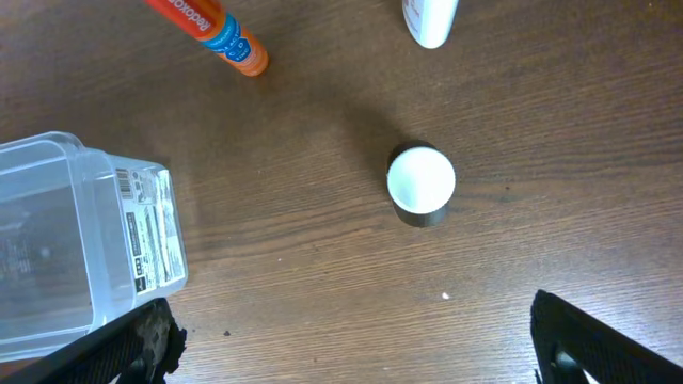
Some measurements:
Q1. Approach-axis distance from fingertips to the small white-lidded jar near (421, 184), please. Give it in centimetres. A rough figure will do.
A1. 7 cm

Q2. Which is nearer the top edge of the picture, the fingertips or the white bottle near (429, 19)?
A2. The white bottle near (429, 19)

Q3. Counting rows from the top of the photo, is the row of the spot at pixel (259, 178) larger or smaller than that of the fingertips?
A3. Smaller

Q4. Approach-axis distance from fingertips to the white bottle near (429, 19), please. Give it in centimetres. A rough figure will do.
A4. 17 cm

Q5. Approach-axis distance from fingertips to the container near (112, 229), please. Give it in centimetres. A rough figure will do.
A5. 12 cm

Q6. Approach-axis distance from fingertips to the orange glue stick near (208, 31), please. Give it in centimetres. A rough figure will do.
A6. 16 cm

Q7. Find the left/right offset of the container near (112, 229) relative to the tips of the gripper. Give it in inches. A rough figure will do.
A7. Left by 6 in

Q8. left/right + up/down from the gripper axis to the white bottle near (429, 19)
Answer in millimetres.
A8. Right by 56 mm and up by 79 mm

